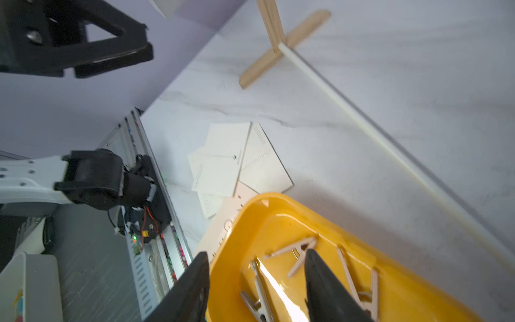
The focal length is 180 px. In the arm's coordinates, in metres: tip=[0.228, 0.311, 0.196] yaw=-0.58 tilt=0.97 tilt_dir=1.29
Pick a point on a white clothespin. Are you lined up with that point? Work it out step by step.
White clothespin: at (308, 243)
Spot straight below the gripper: (306, 253)
Gap right in the image ≈ 0.005 m
Gap up in the image ≈ 0.012 m
Image right, in the arm's axes = (cos(yaw), sin(yaw)) = (cos(-0.58), sin(-0.58)) = (0.836, -0.548)
Image up, in the arm's axes = (-sin(yaw), cos(yaw)) = (0.548, 0.836)
Move = gap right * image right + gap up * image up = 0.005 * (0.836, -0.548) + 0.012 * (0.548, 0.836) = (0.011, 0.007) m
Goal = tip + move = (0.228, 0.311) + (0.011, 0.007) = (0.239, 0.318) m
Distance to move = sqrt(0.011^2 + 0.007^2) = 0.013 m
Lined up (within 0.02 m)? 0.013 < 0.02, so yes
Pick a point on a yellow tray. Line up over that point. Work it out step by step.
Yellow tray: at (274, 222)
Spot straight below the gripper: (306, 253)
Gap right in the image ≈ -0.042 m
Gap up in the image ≈ 0.039 m
Image right, in the arm's axes = (cos(yaw), sin(yaw)) = (cos(-0.58), sin(-0.58)) = (0.836, -0.548)
Image up, in the arm's axes = (-sin(yaw), cos(yaw)) = (0.548, 0.836)
Move = gap right * image right + gap up * image up = -0.042 * (0.836, -0.548) + 0.039 * (0.548, 0.836) = (-0.014, 0.056) m
Goal = tip + move = (0.228, 0.311) + (-0.014, 0.056) = (0.214, 0.367) m
Distance to move = sqrt((-0.014)^2 + 0.056^2) = 0.058 m
Lined up before the move (within 0.02 m)? 0.058 >= 0.02, so no
